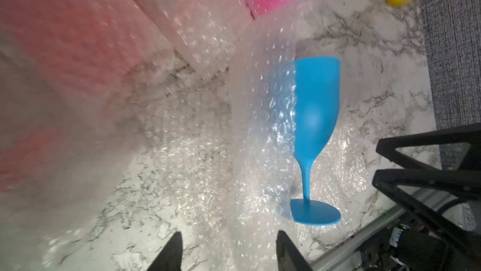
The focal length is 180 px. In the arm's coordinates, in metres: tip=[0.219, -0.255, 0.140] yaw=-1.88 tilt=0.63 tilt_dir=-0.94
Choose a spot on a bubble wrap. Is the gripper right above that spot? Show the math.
Bubble wrap: pixel (193, 3)
Going straight down, the gripper lands at: (181, 185)
Offset right in the picture ≈ -0.003 m
Offset up in the picture ≈ 0.155 m
Picture right, in the arm's axes = (cos(yaw), sin(yaw)) = (cos(-1.88), sin(-1.88)) = (-0.304, -0.953)
Picture up, in the arm's axes = (-sin(yaw), cos(yaw)) = (0.953, -0.304)
Move = offset right × picture right + offset up × picture up = -0.003 × (-0.304, -0.953) + 0.155 × (0.953, -0.304) = (0.149, -0.044) m
New position = tip + move = (0.219, -0.255) + (0.149, -0.044) = (0.368, -0.299) m
Length of the move = √(0.149² + (-0.044)²) = 0.155 m
Lined up (within 0.02 m)? 0.155 ≥ 0.02, so no
